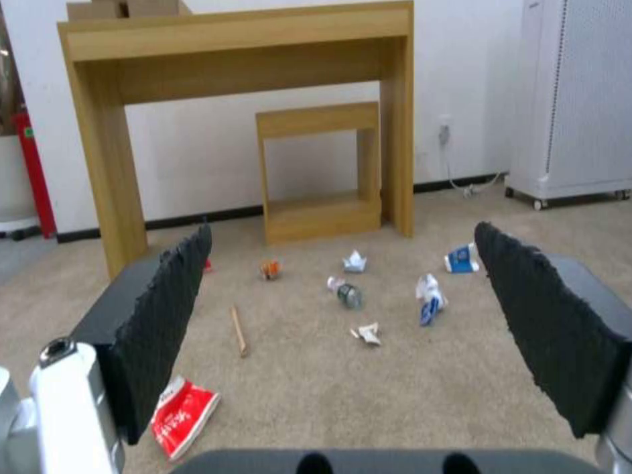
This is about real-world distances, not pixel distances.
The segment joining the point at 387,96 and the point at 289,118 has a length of 0.51 meters.
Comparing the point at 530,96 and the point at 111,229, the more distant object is the point at 530,96.
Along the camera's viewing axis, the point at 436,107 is 2.07 meters out.
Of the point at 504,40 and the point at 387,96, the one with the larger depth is the point at 504,40.
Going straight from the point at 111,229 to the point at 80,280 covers 0.26 meters.
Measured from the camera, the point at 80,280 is 1.43 meters away.
